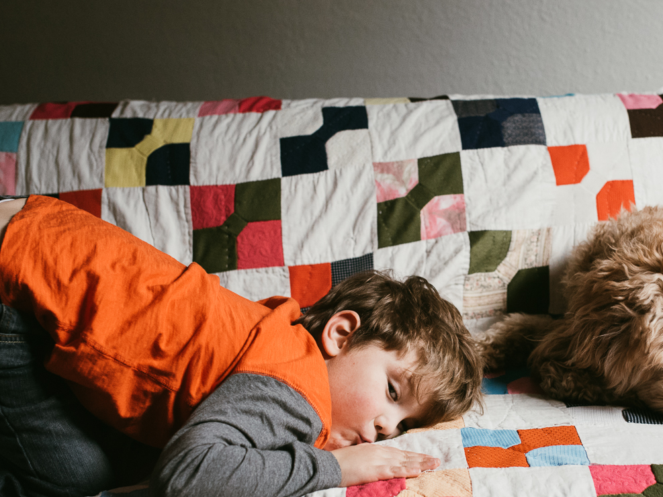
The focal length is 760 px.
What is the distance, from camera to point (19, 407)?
1196 mm

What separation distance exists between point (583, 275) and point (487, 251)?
34 centimetres

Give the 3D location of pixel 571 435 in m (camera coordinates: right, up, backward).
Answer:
(0.41, -0.32, -1.24)

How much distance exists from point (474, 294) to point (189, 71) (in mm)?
1265

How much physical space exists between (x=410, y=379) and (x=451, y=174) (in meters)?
0.64

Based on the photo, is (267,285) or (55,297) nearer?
(55,297)

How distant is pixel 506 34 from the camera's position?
2.29 metres

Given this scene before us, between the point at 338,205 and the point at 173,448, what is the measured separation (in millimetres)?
881

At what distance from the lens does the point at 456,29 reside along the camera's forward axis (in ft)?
7.62

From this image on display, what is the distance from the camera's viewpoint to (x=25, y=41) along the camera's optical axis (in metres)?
2.59

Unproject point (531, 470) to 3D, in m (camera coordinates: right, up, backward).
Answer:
(0.30, -0.33, -1.08)

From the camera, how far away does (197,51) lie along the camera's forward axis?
2.49 meters

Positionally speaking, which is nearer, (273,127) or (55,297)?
(55,297)

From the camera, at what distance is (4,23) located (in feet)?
8.52

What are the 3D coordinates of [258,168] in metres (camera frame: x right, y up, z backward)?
(-0.16, 0.18, -1.85)

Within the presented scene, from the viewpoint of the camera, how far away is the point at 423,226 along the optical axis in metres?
1.75

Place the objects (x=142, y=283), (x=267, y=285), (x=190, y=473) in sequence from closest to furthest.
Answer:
1. (x=190, y=473)
2. (x=142, y=283)
3. (x=267, y=285)

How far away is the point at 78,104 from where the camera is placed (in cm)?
206

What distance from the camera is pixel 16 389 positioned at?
3.90 ft

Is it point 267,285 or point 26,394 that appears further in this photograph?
point 267,285

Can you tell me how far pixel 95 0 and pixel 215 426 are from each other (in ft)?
6.10

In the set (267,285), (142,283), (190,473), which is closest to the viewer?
(190,473)

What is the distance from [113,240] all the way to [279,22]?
136 centimetres
